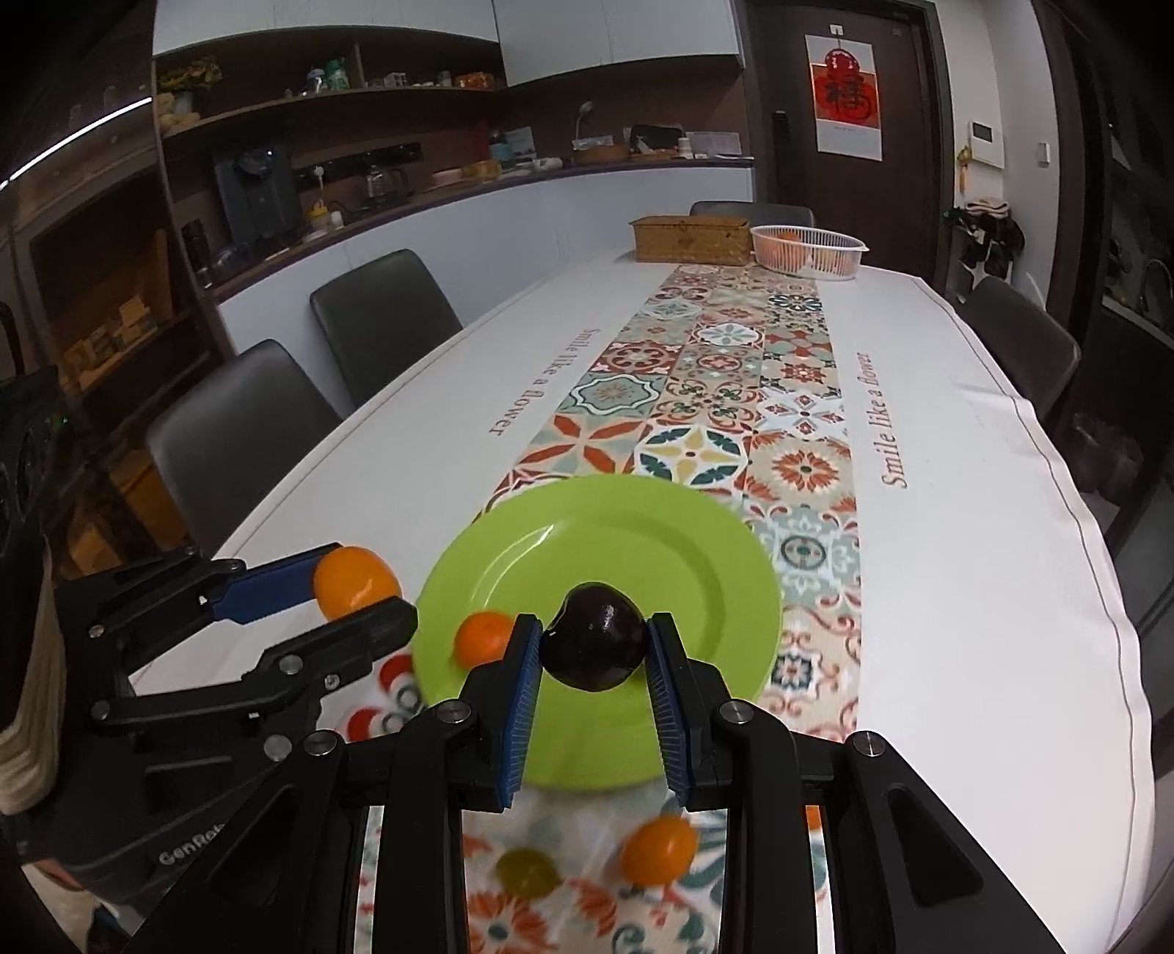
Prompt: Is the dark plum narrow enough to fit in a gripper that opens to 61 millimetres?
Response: yes

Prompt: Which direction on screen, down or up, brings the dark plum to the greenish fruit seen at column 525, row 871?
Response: down

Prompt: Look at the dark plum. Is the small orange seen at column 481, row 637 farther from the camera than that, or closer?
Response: farther

